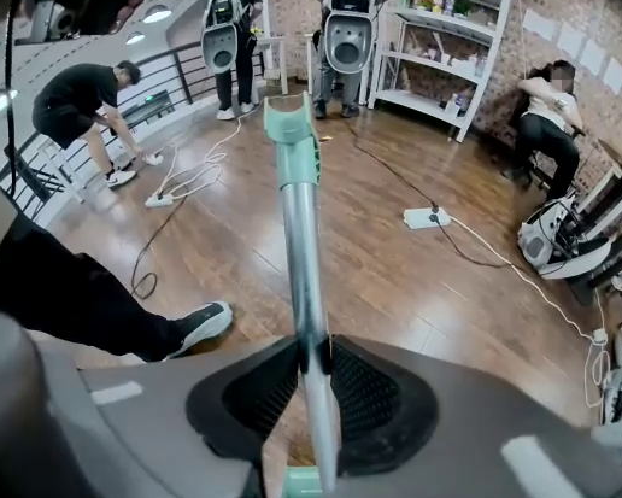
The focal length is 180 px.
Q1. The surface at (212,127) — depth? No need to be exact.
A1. roughly 56 inches

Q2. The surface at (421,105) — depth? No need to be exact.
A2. roughly 48 inches

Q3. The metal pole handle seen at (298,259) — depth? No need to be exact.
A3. roughly 4 inches

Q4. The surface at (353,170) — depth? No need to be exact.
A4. roughly 36 inches

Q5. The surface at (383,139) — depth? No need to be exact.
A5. roughly 44 inches

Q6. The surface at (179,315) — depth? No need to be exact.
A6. roughly 21 inches

